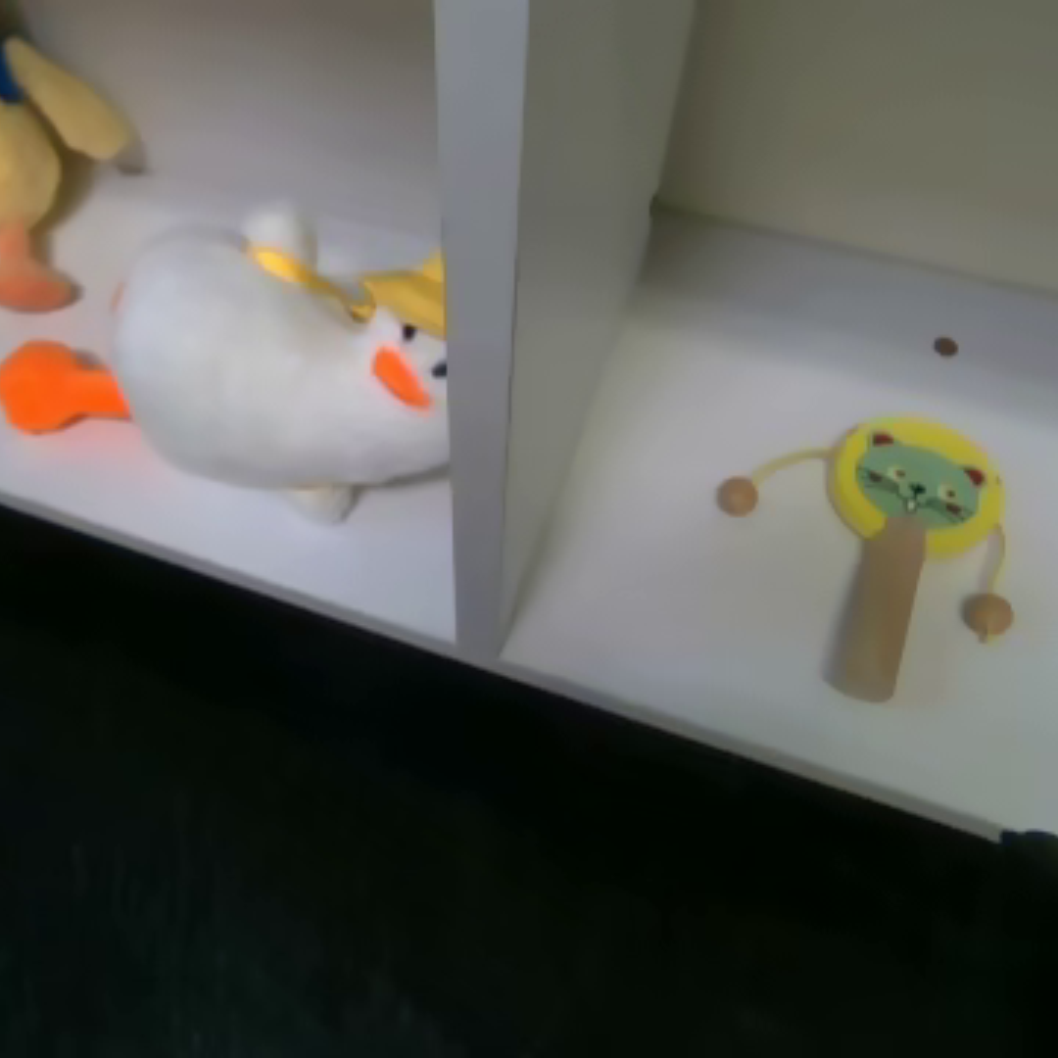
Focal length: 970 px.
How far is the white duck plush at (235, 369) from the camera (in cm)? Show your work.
Real span ≈ 8.5 cm
Endpoints: (204, 475), (284, 207)
Apparent span = sqrt((284 - 204)^2 + (475 - 207)^2) = 280 px
Distance = focal length * real span / apparent span = 970 * 8.5 / 280 = 29.4 cm
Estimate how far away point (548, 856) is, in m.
0.345
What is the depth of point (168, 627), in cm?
40.0
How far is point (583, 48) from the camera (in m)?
0.157
